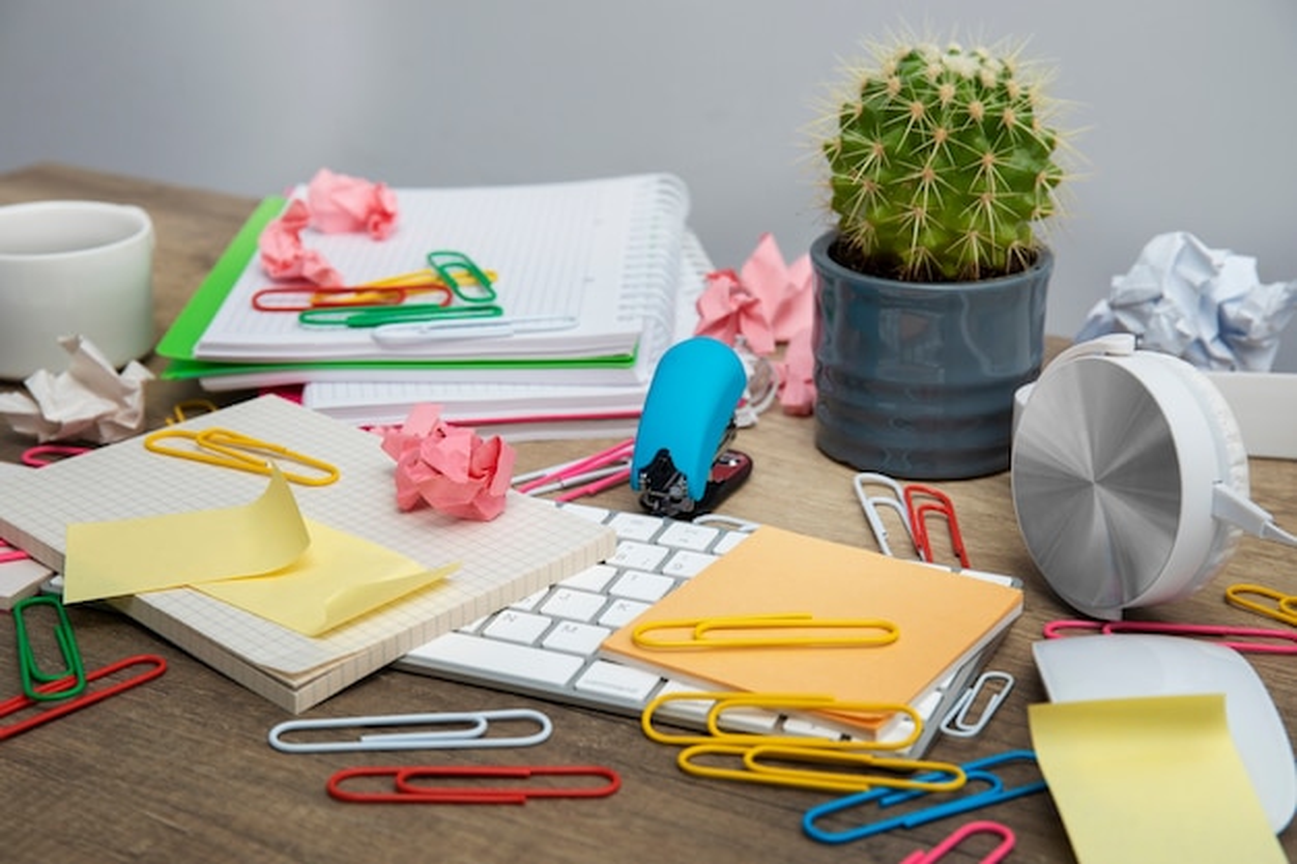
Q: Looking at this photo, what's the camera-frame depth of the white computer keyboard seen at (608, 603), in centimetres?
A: About 81cm
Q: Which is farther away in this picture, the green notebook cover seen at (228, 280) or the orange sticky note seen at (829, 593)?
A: The green notebook cover
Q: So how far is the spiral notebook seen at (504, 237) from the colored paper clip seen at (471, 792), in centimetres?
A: About 44cm
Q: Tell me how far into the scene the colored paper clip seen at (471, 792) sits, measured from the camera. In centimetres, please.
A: About 72cm
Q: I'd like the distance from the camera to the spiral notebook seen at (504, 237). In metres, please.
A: About 1.11m
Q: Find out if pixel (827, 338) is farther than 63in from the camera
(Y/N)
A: N
